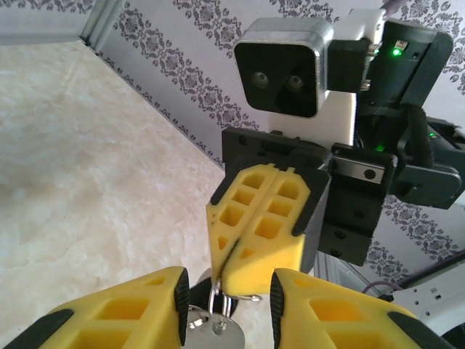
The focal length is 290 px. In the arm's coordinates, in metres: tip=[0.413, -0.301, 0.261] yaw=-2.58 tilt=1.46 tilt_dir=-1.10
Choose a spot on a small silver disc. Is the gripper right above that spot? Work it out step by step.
Small silver disc: at (200, 336)
Spot straight below the gripper: below the picture
Offset right in the picture: about 0.019 m
Offset up in the picture: about 0.004 m
Picture right, in the arm's axes = (cos(yaw), sin(yaw)) = (cos(-2.58), sin(-2.58)) = (-0.846, -0.533)
Picture up, in the arm's axes = (-sin(yaw), cos(yaw)) = (0.533, -0.846)
Move = offset right * picture right + offset up * picture up = 0.019 * (-0.846, -0.533) + 0.004 * (0.533, -0.846) = (-0.014, -0.014) m
Target = tip + move = (0.413, -0.301) + (-0.014, -0.014) = (0.399, -0.315) m
Distance to move = sqrt((-0.014)^2 + (-0.014)^2) = 0.01980 m
Lined up (within 0.02 m)? 0.01980 < 0.02, so yes
